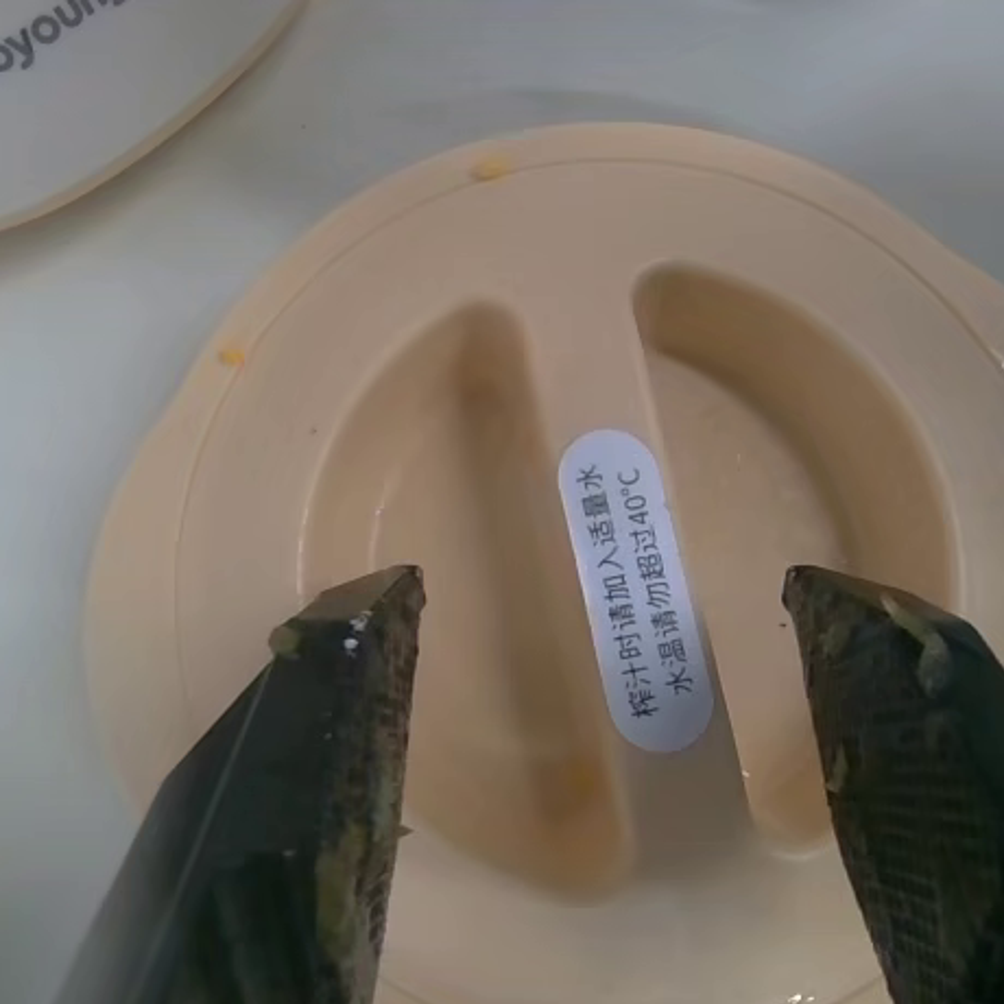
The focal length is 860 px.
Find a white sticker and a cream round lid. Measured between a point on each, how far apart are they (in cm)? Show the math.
White sticker: pixel (651, 660), depth ≈ 10.0 cm
Cream round lid: pixel (599, 372), depth ≈ 11.2 cm
Offset in the image plane ≈ 3.6 cm
Depth offset = 11.2 - 10.0 = 1.2 cm
Straight-line distance = √(offset in the image plane² + depth offset²) = √(3.6² + 1.2²) = 3.8 cm
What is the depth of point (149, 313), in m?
0.144
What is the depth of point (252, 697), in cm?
7.2
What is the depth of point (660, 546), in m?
0.104
